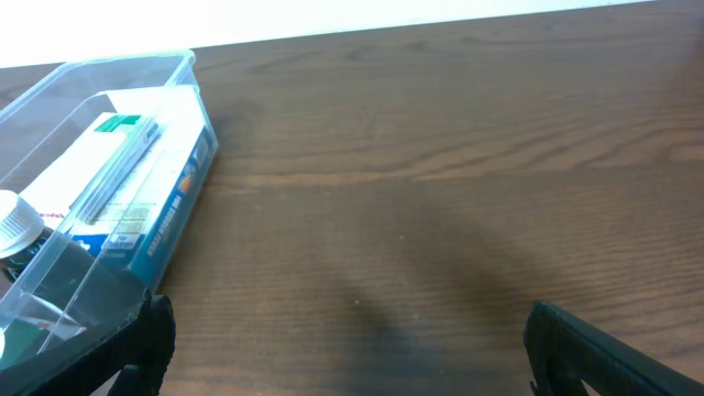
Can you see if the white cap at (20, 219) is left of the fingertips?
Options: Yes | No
Yes
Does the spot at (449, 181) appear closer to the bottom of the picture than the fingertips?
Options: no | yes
no
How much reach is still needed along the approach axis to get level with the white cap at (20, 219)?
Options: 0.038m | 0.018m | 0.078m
0.078m
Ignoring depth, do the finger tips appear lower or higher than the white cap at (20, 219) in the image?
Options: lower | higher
lower
